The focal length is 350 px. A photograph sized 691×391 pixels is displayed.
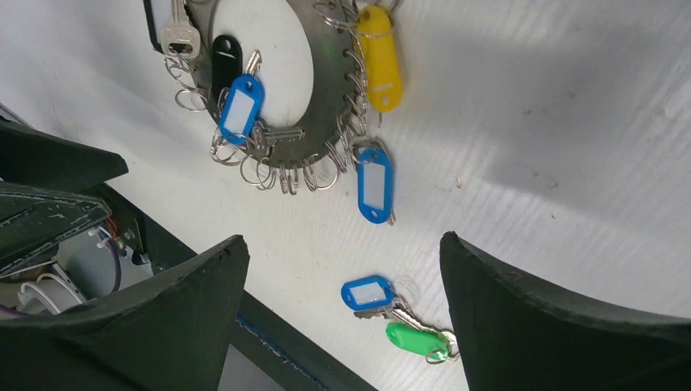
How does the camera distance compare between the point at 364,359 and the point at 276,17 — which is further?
the point at 364,359

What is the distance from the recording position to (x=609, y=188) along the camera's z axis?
14.5 centimetres

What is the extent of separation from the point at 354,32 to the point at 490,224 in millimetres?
118

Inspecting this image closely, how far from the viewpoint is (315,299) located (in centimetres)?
29.6

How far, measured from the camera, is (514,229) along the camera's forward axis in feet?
0.575

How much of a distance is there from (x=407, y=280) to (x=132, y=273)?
468 mm

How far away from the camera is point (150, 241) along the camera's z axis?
0.437 meters

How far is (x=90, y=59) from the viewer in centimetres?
32.9

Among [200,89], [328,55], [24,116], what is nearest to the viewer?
[328,55]

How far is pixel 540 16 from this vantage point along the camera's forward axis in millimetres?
134

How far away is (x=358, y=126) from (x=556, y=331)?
0.495ft

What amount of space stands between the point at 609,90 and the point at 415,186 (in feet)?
0.311

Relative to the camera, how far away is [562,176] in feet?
0.501

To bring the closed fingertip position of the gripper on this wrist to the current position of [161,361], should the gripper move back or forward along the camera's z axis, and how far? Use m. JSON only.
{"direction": "back", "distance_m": 0.071}

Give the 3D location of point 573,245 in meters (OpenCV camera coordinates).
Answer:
(0.106, 0.022, 0.163)

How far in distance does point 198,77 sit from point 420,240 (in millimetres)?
192

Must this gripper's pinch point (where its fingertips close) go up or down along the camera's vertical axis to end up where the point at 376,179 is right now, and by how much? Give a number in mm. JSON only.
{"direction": "up", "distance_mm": 29}

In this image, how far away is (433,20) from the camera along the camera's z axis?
0.155 meters

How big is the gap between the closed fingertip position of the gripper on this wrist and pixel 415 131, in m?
0.072

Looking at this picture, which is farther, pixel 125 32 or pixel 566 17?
pixel 125 32

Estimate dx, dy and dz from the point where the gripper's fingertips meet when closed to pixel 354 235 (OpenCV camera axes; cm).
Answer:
(0.7, 0.7, 8.9)

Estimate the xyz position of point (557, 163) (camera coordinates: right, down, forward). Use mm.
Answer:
(92, -15, 152)

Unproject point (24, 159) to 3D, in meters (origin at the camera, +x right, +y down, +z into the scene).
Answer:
(-0.234, -0.029, 0.254)

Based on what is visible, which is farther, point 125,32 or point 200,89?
point 125,32

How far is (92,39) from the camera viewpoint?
12.28 inches

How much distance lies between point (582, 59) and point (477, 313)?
104 mm

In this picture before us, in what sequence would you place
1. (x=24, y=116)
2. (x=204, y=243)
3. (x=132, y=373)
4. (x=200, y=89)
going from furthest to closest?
1. (x=24, y=116)
2. (x=204, y=243)
3. (x=200, y=89)
4. (x=132, y=373)
